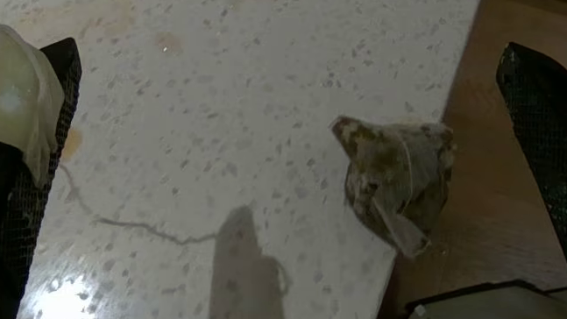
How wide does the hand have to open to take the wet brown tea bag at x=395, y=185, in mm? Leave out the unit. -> 30
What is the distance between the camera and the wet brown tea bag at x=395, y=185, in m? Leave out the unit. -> 0.160
